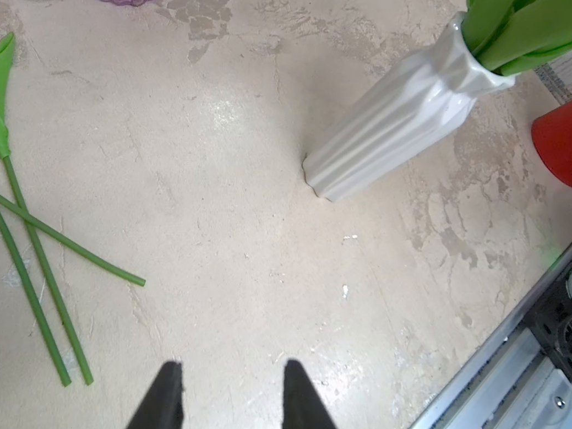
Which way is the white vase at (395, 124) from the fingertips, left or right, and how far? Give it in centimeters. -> right 11.2 centimeters
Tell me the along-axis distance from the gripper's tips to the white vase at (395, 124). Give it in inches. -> 7.3 inches
